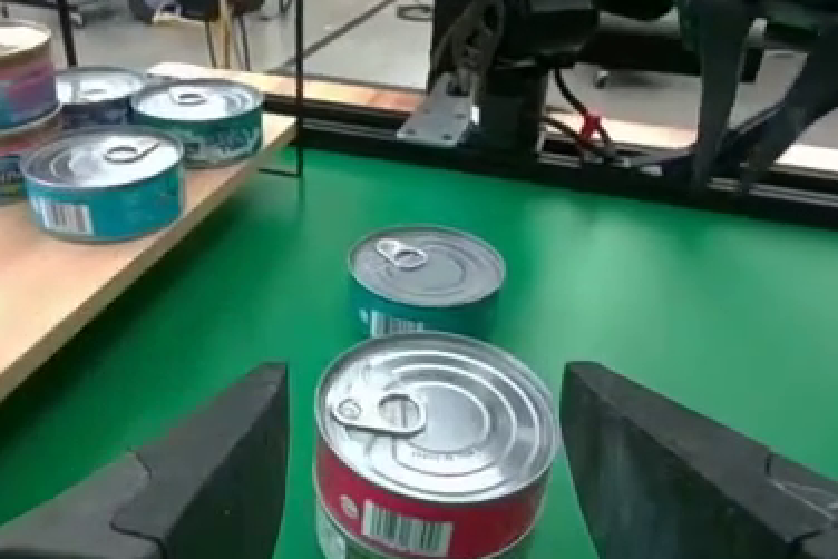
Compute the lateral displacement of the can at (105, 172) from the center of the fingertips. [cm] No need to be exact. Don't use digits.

left by fifteen centimetres

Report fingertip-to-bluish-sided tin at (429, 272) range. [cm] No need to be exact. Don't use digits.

twenty-eight centimetres

